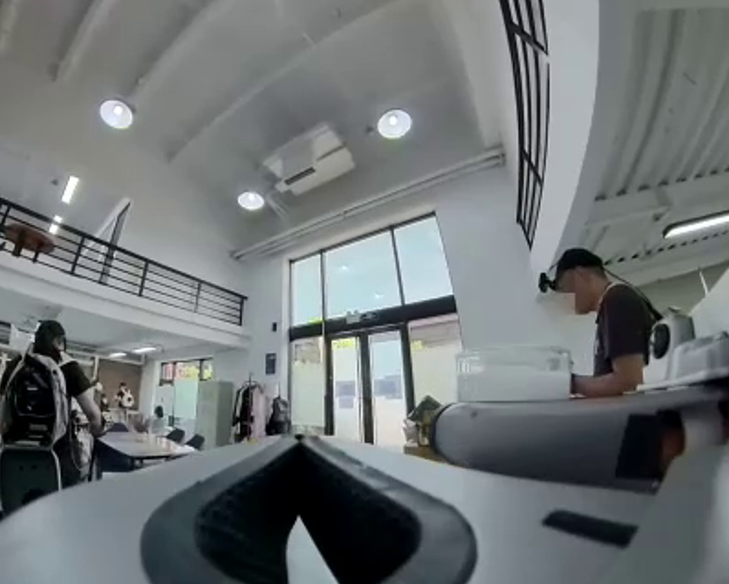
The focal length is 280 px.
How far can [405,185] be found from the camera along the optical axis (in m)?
4.727

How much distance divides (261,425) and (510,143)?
6034mm

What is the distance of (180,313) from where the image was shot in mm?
4070

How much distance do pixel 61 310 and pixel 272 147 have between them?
4.582 m

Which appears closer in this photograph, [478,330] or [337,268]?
[478,330]

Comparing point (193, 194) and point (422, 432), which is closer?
point (422, 432)

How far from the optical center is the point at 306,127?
4.326 meters

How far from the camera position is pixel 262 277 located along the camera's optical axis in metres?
5.943

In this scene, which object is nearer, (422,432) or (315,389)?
(422,432)

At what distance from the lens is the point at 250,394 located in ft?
14.907

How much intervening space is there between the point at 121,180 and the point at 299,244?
3797 millimetres

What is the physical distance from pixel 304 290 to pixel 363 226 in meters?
1.803

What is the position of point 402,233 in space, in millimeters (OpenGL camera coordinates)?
(709, 1084, -5217)

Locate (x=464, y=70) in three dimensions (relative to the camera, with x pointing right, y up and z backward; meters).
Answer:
(1.569, 3.118, -3.441)

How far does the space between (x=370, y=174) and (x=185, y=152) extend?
3.554 meters

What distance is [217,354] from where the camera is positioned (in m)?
5.774

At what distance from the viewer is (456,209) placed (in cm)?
465.3

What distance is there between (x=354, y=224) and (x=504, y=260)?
2.679 m

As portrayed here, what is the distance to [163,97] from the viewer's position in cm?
320.3

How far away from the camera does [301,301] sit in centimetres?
569.7

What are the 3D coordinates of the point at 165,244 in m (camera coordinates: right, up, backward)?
(-3.732, 0.981, -4.375)
